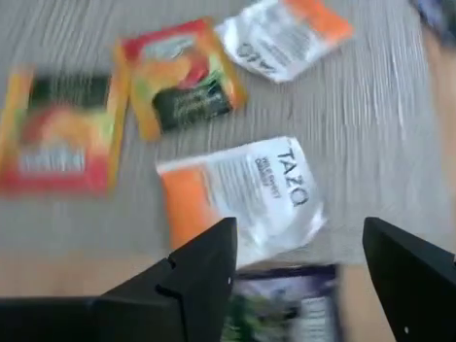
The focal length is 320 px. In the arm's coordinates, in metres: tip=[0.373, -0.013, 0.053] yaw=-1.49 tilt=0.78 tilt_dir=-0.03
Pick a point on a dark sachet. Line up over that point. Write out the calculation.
Dark sachet: at (279, 306)
Where the gripper would land: (283, 259)
Gap right in the image ≈ -0.003 m
Gap up in the image ≈ -0.023 m
Image right, in the arm's axes = (cos(yaw), sin(yaw)) = (cos(-1.49), sin(-1.49)) = (0.081, -0.997)
Image up, in the arm's axes = (-sin(yaw), cos(yaw)) = (0.997, 0.081)
Move = gap right × image right + gap up × image up = -0.003 × (0.081, -0.997) + (-0.023) × (0.997, 0.081) = (-0.023, 0.001) m
Target = tip + move = (0.373, -0.013) + (-0.023, 0.001) = (0.350, -0.012) m
Distance to move = √((-0.023)² + 0.001²) = 0.023 m
Lined up already (within 0.02 m)? 0.023 ≥ 0.02, so no
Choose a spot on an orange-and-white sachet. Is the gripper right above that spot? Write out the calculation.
Orange-and-white sachet: at (241, 199)
Where the gripper would land: (283, 259)
Gap right in the image ≈ -0.024 m
Gap up in the image ≈ 0.031 m
Image right, in the arm's axes = (cos(yaw), sin(yaw)) = (cos(-1.49), sin(-1.49)) = (0.081, -0.997)
Image up, in the arm's axes = (-sin(yaw), cos(yaw)) = (0.997, 0.081)
Move = gap right × image right + gap up × image up = -0.024 × (0.081, -0.997) + 0.031 × (0.997, 0.081) = (0.029, 0.026) m
Target = tip + move = (0.373, -0.013) + (0.029, 0.026) = (0.402, 0.013) m
Distance to move = √(0.029² + 0.026²) = 0.039 m
Lined up (within 0.02 m)? 0.039 ≥ 0.02, so no
